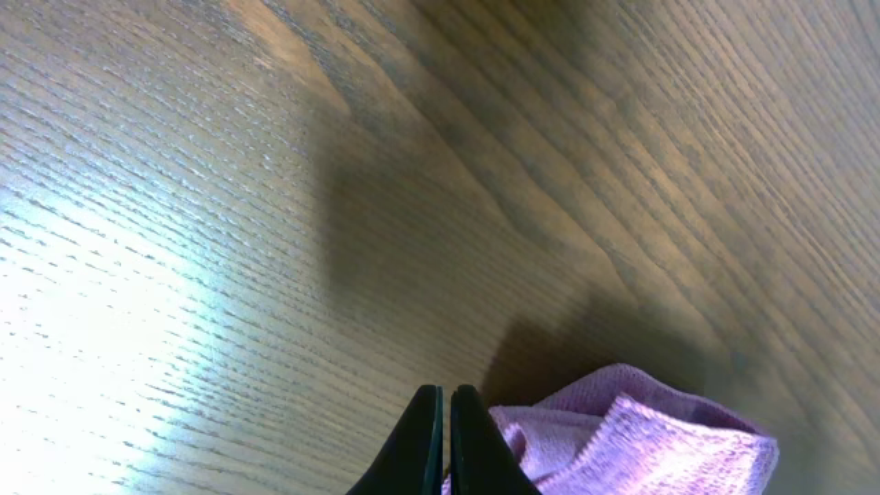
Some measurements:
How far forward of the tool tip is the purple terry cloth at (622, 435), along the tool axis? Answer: Looks like 1.7 in.
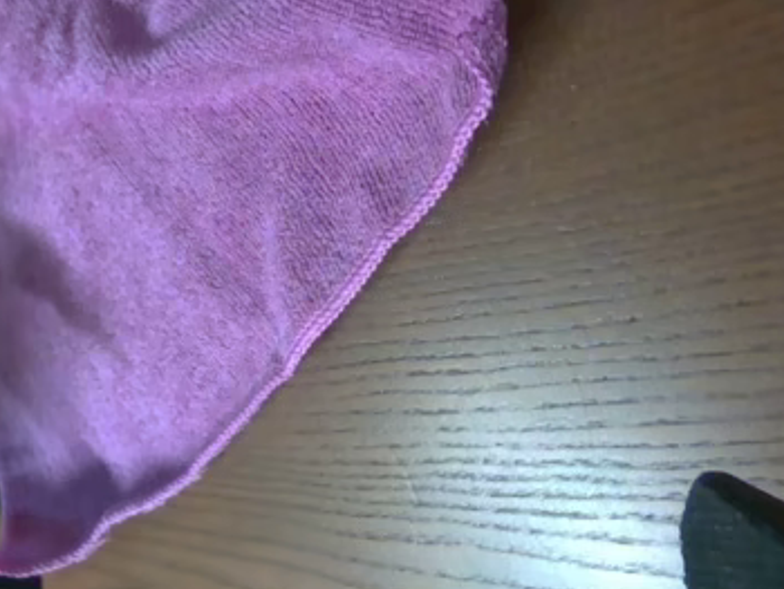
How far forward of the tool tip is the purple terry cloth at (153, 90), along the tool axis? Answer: Looks like 6.1 in.
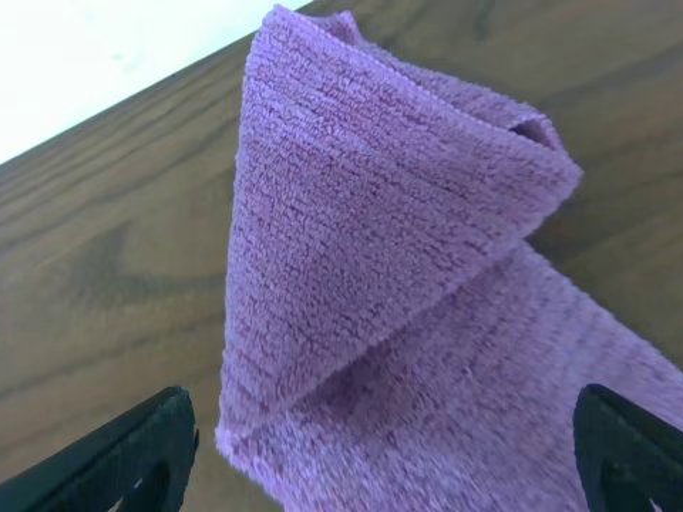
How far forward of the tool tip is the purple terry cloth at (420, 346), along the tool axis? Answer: Looks like 1.8 in.
